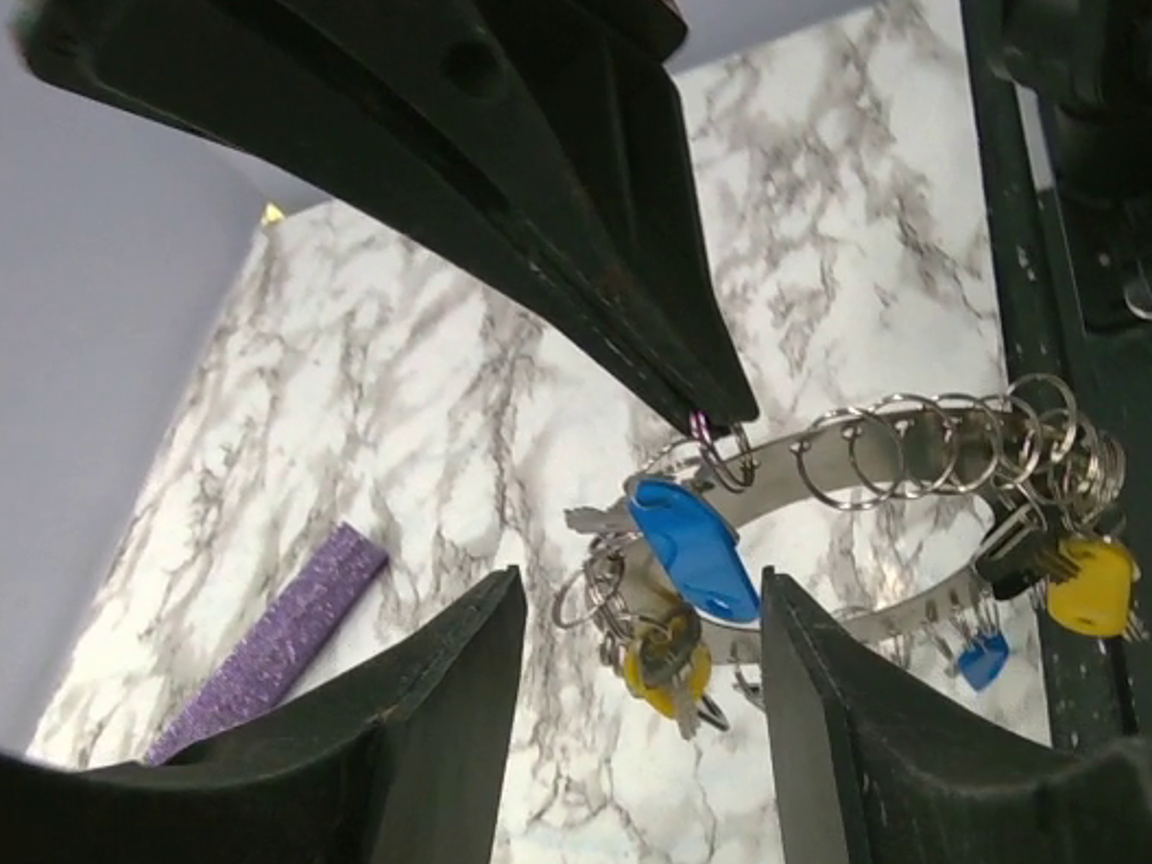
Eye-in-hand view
**Question:** Which way does the blue plastic key cap near (x=688, y=537) slide in the picture if it's pulled toward the yellow-capped key near (x=1092, y=603), left or right?
1) right
2) left
**Answer:** 1) right

**Question:** If you numbered the blue plastic key cap near (x=688, y=537) and the yellow-capped key near (x=1092, y=603) from left to right, which would get number 1: the blue plastic key cap near (x=688, y=537) or the yellow-capped key near (x=1092, y=603)?
1) the blue plastic key cap
2) the yellow-capped key
**Answer:** 1) the blue plastic key cap

